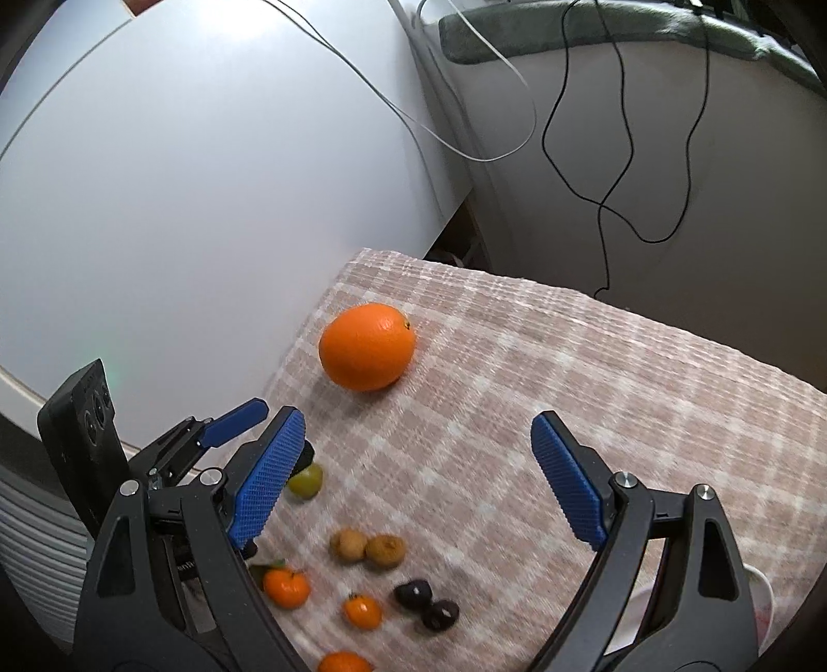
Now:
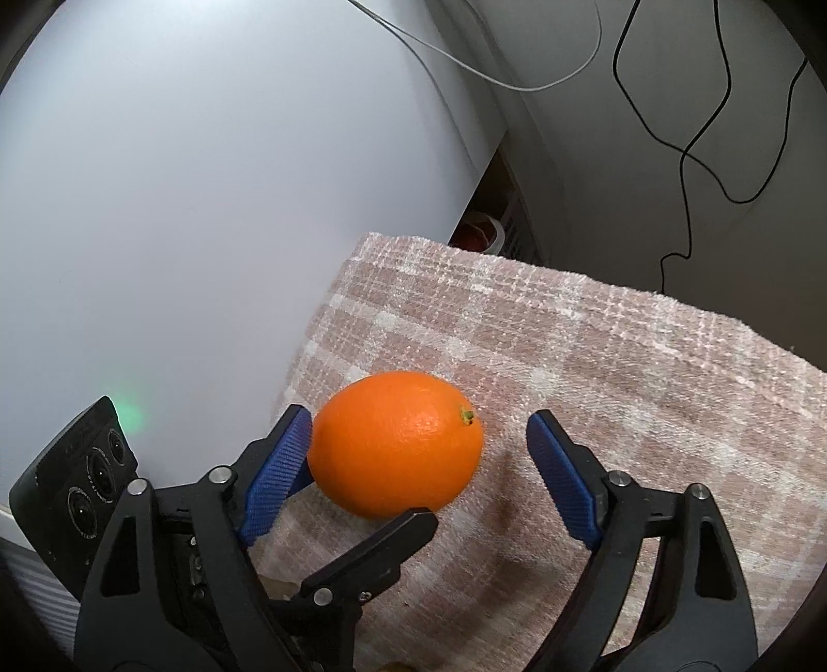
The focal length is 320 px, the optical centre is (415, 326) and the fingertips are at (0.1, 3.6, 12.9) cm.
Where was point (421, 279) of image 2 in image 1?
[393, 273]
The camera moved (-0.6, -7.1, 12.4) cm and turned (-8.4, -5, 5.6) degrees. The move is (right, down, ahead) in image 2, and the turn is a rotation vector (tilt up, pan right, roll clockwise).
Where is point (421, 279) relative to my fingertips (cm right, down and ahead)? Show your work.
Match in image 1: (393, 273)
Lens distortion: small
With the camera's turn undone = (393, 273) rotated by (8.4, 5, -5.6) degrees = (413, 225)
Disparity in y = 225 − 279 = -54 px
Pixels from centre = 225 − 326 = -101 px
Depth = (focal length × move down − pixels from centre × move ahead) / disparity = (320 × (-7.1) − (-101) × 12.4) / (-54) = (-2272 − (-1252.4)) / (-54) = -1019.6 / (-54) = 18.9 cm
Right of the camera = (x − centre x) × depth / focal length = (421 − 415) × 18.9 / 320 = 0.4 cm
Down from the camera = (y − centre y) × depth / focal length = (279 − 326) × 18.9 / 320 = -2.8 cm
Offset = (right, down, depth) − fingertips = (0.4, -2.8, 18.9) − (0.1, 3.6, 12.9) = (0.3, -6.4, 6.0) cm
If I closed now, would that point be between the fingertips? no
